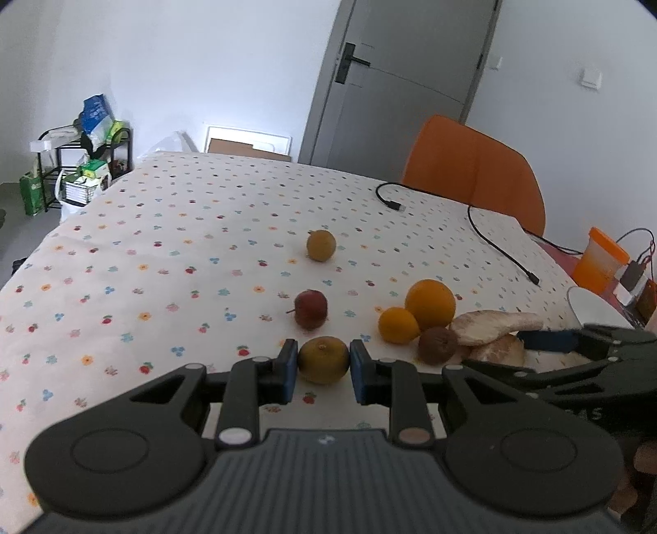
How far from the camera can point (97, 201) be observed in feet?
0.79

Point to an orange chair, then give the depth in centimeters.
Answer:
(476, 173), 70.3 centimeters

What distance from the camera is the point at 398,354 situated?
0.620ft

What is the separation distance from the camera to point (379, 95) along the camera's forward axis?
1383 mm

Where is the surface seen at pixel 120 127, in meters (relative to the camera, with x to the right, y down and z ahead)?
(-1.074, -0.768, 1.191)

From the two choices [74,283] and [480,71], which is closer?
[74,283]

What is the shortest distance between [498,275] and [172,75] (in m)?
1.68

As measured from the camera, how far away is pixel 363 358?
0.12 meters

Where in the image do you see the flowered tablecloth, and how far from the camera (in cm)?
(164, 255), 20.8 cm

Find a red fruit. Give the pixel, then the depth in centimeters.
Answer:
(311,309), 18.2 centimeters

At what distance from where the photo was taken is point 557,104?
0.83 metres

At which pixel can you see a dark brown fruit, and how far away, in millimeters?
(437,345), 180 millimeters

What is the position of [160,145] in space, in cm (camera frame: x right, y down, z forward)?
(-80.6, -62.5, 122.9)

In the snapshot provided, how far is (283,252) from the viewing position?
251 millimetres

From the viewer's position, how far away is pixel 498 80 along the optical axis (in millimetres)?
1174

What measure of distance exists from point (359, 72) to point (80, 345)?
5.292ft

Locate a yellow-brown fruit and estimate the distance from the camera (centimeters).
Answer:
[323,360], 13.4 centimeters

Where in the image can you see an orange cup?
(602, 263)

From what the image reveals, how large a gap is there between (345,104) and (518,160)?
100.1 centimetres

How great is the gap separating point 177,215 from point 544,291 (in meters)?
0.44

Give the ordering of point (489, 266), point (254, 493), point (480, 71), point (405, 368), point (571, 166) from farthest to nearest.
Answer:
1. point (480, 71)
2. point (571, 166)
3. point (489, 266)
4. point (405, 368)
5. point (254, 493)

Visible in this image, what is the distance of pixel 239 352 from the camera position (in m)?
0.16

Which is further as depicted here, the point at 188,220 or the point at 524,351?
the point at 188,220
